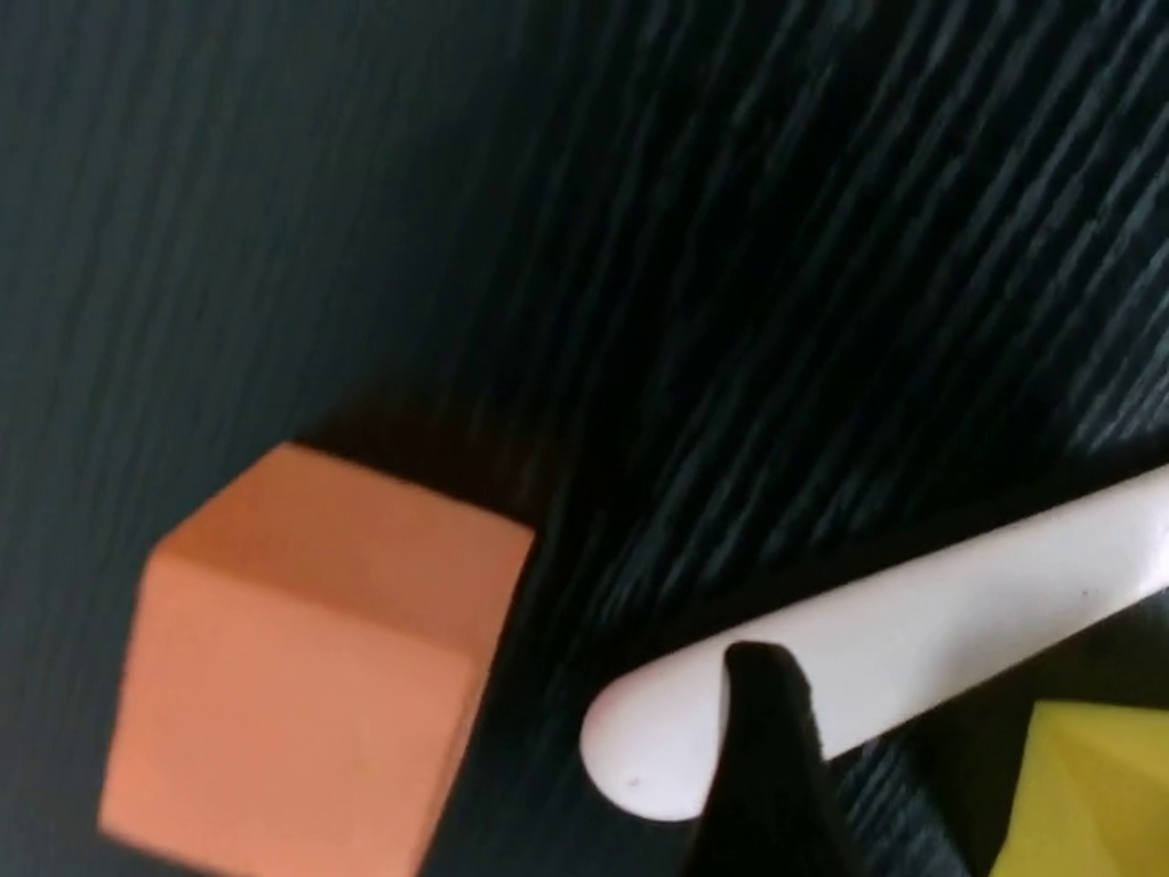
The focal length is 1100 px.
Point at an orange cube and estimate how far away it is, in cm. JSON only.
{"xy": [318, 620], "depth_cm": 11.6}
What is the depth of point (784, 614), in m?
0.15
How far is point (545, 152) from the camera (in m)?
0.14
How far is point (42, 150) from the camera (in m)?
0.15
